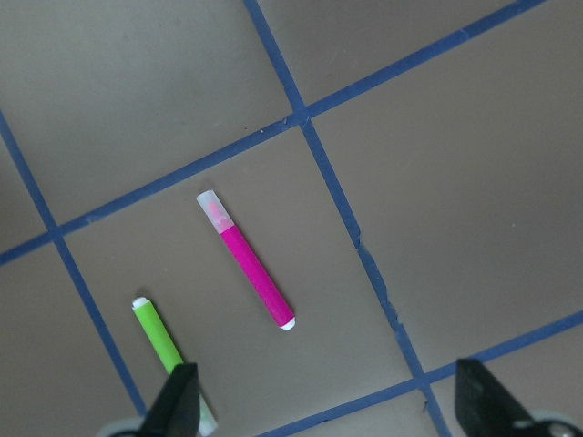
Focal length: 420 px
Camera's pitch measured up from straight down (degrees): 9
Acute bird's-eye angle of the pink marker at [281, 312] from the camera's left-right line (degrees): 57
